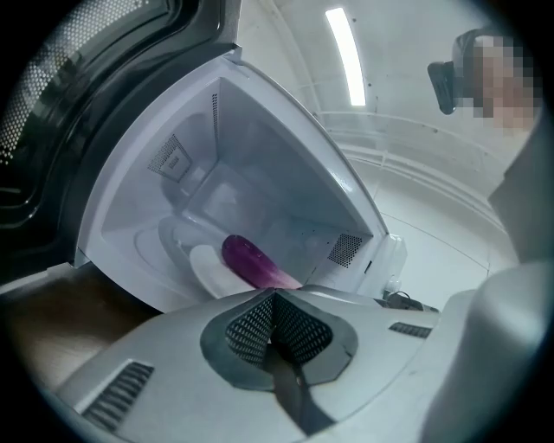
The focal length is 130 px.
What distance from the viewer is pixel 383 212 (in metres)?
1.704

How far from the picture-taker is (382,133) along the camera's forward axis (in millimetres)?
1667

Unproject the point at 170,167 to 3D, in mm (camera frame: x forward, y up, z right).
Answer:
(164, 86, -169)

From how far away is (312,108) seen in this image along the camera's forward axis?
202.9cm

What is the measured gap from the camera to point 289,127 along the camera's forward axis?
0.104 m

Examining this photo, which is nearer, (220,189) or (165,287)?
(165,287)

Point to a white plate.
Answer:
[207,269]

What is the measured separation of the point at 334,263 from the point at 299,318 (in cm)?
16.1

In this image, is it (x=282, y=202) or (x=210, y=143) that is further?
(x=282, y=202)

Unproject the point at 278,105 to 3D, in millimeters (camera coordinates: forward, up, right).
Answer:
(96, 106, 1)

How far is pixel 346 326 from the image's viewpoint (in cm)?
4.9

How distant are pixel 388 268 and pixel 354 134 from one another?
2.770 metres

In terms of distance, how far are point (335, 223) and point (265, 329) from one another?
207 millimetres

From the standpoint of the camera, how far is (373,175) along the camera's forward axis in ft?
6.630

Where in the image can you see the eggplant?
(251,260)

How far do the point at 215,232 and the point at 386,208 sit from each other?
2.334 m

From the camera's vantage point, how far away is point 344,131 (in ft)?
6.748

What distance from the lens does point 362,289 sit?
0.177 m

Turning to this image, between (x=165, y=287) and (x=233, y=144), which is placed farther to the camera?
(x=233, y=144)
